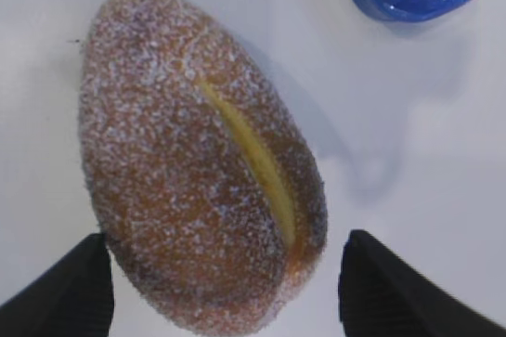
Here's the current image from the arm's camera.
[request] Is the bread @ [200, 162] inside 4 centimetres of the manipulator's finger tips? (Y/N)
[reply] Y.
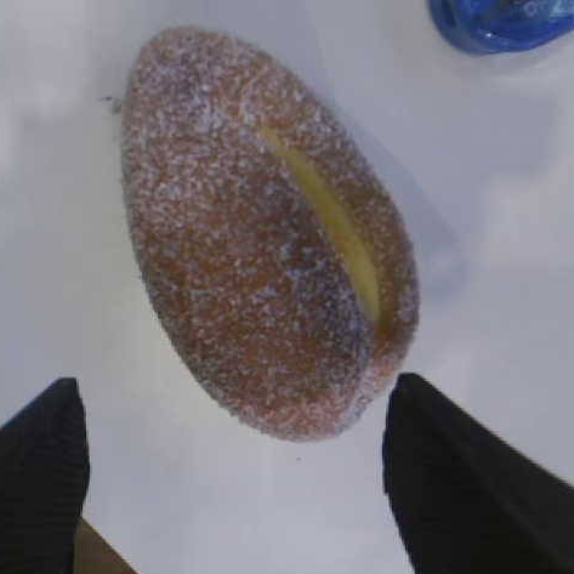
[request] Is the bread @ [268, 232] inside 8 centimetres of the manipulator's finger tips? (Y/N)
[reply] Y.
